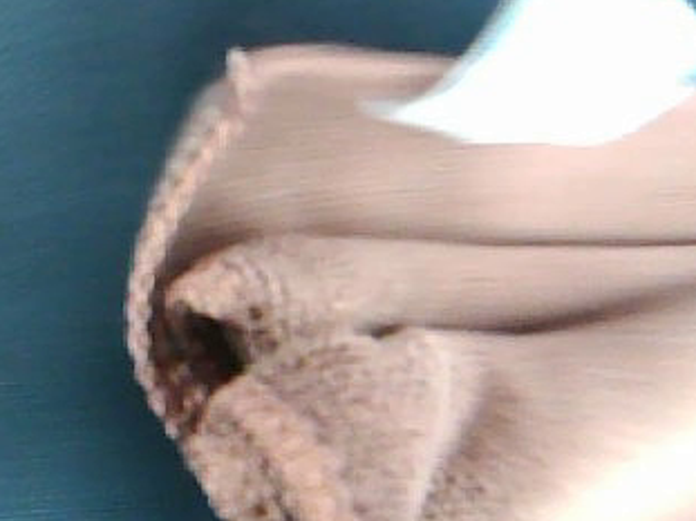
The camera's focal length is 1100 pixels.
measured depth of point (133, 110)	21.6cm
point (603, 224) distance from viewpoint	21.1cm
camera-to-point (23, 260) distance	21.2cm
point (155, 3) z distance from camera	21.8cm
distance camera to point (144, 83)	21.6cm
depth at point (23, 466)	21.3cm
